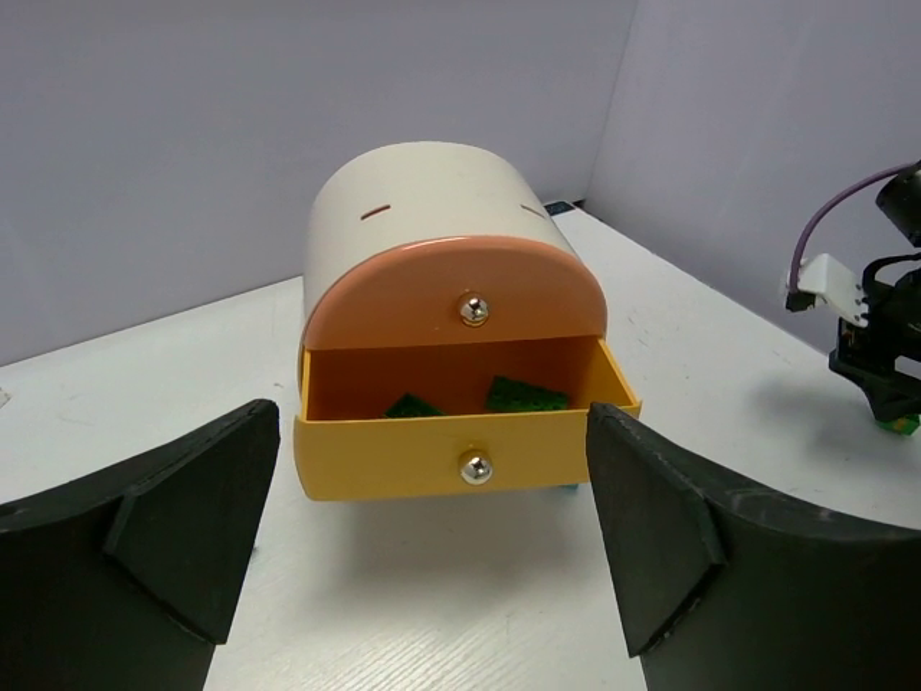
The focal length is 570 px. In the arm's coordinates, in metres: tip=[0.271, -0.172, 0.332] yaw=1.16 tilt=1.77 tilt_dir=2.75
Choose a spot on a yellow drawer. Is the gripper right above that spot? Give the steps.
Yellow drawer: at (353, 454)
Where the gripper would land: below the image
Error right in the image ≈ -0.041 m
Error up in the image ≈ 0.127 m
Image right, in the arm's axes = (cos(yaw), sin(yaw)) = (cos(1.16), sin(1.16)) = (0.399, 0.917)
Image up, in the arm's axes = (-sin(yaw), cos(yaw)) = (-0.917, 0.399)
Move = error right × image right + error up × image up = -0.041 × (0.399, 0.917) + 0.127 × (-0.917, 0.399) = (-0.133, 0.013) m
New position = tip + move = (0.271, -0.172) + (-0.133, 0.013) = (0.138, -0.159) m
Distance to move = √((-0.133)² + 0.013²) = 0.134 m
Lined up (within 0.02 m)? 0.134 ≥ 0.02, so no
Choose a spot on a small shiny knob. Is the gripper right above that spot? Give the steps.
Small shiny knob: at (475, 461)
Where the gripper would land: below the image
Error right in the image ≈ 0.036 m
Error up in the image ≈ 0.130 m
Image right, in the arm's axes = (cos(yaw), sin(yaw)) = (cos(1.16), sin(1.16)) = (0.399, 0.917)
Image up, in the arm's axes = (-sin(yaw), cos(yaw)) = (-0.917, 0.399)
Move = error right × image right + error up × image up = 0.036 × (0.399, 0.917) + 0.130 × (-0.917, 0.399) = (-0.105, 0.085) m
New position = tip + move = (0.271, -0.172) + (-0.105, 0.085) = (0.166, -0.087) m
Distance to move = √((-0.105)² + 0.085²) = 0.135 m
Lined up (within 0.02 m)? 0.135 ≥ 0.02, so no
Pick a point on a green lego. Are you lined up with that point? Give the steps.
Green lego: at (510, 396)
Where the gripper would land: below the image
Error right in the image ≈ 0.069 m
Error up in the image ≈ 0.222 m
Image right, in the arm's axes = (cos(yaw), sin(yaw)) = (cos(1.16), sin(1.16)) = (0.399, 0.917)
Image up, in the arm's axes = (-sin(yaw), cos(yaw)) = (-0.917, 0.399)
Move = error right × image right + error up × image up = 0.069 × (0.399, 0.917) + 0.222 × (-0.917, 0.399) = (-0.176, 0.152) m
New position = tip + move = (0.271, -0.172) + (-0.176, 0.152) = (0.095, -0.020) m
Distance to move = √((-0.176)² + 0.152²) = 0.233 m
Lined up (within 0.02 m)? 0.233 ≥ 0.02, so no
